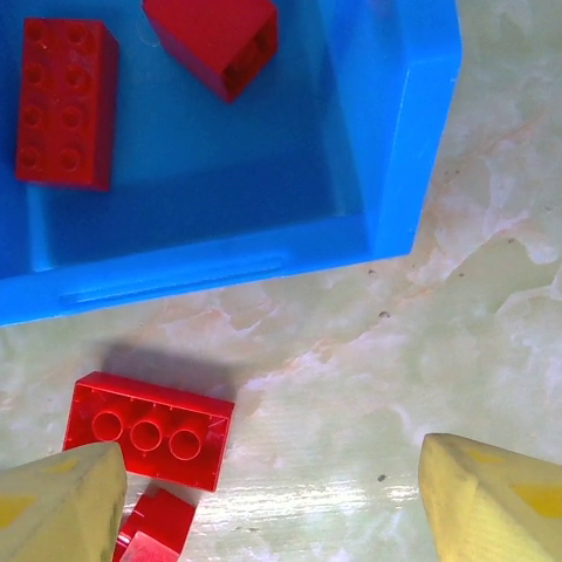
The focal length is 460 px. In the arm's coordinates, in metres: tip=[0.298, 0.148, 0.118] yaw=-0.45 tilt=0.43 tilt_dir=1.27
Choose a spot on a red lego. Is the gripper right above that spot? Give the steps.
Red lego: pixel (70, 55)
Where the gripper would land: (287, 363)
Error right in the image ≈ -0.081 m
Error up in the image ≈ 0.126 m
Image right, in the arm's axes = (cos(yaw), sin(yaw)) = (cos(-0.45), sin(-0.45)) = (0.900, -0.435)
Image up, in the arm's axes = (-sin(yaw), cos(yaw)) = (0.435, 0.900)
Move = error right × image right + error up × image up = -0.081 × (0.900, -0.435) + 0.126 × (0.435, 0.900) = (-0.018, 0.149) m
Goal = tip + move = (0.298, 0.148) + (-0.018, 0.149) = (0.280, 0.297) m
Length of the move = √((-0.018)² + 0.149²) = 0.150 m
Lined up (within 0.02 m)? 0.150 ≥ 0.02, so no
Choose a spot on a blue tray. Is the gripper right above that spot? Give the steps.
Blue tray: pixel (302, 176)
Where the gripper would land: (287, 363)
Error right in the image ≈ 0.009 m
Error up in the image ≈ 0.081 m
Image right, in the arm's axes = (cos(yaw), sin(yaw)) = (cos(-0.45), sin(-0.45)) = (0.900, -0.435)
Image up, in the arm's axes = (-sin(yaw), cos(yaw)) = (0.435, 0.900)
Move = error right × image right + error up × image up = 0.009 × (0.900, -0.435) + 0.081 × (0.435, 0.900) = (0.043, 0.069) m
Goal = tip + move = (0.298, 0.148) + (0.043, 0.069) = (0.341, 0.217) m
Length of the move = √(0.043² + 0.069²) = 0.081 m
Lined up (within 0.02 m)? 0.081 ≥ 0.02, so no
